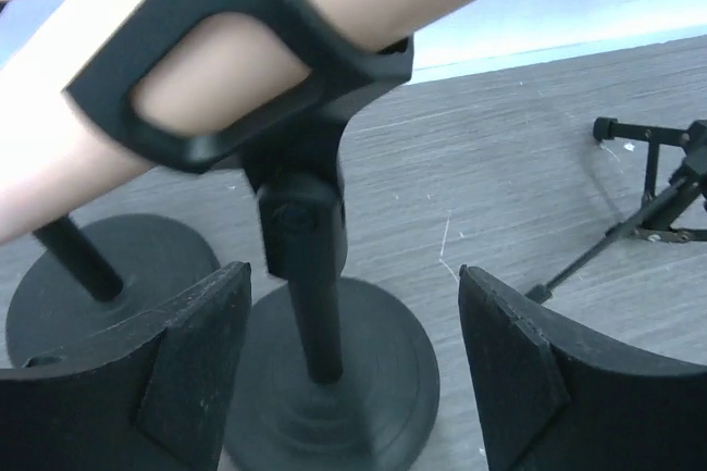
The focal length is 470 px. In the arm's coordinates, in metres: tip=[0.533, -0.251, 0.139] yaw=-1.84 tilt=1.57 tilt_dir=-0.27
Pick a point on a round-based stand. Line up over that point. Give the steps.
Round-based stand: pixel (320, 314)
Going straight down, the gripper lands at: (353, 383)
Gap right in the image ≈ -0.011 m
Gap up in the image ≈ -0.004 m
Image right, in the arm's axes = (cos(yaw), sin(yaw)) = (cos(-1.84), sin(-1.84)) = (-0.266, -0.964)
Image up, in the arm's axes = (-sin(yaw), cos(yaw)) = (0.964, -0.266)
Move = gap right * image right + gap up * image up = -0.011 * (-0.266, -0.964) + (-0.004) * (0.964, -0.266) = (-0.001, 0.012) m
Target = tip + move = (0.533, -0.251) + (-0.001, 0.012) = (0.532, -0.239) m
Length of the move = sqrt((-0.001)^2 + 0.012^2) = 0.012 m
Lined up before the move (within 0.02 m)? 0.012 < 0.02, so yes
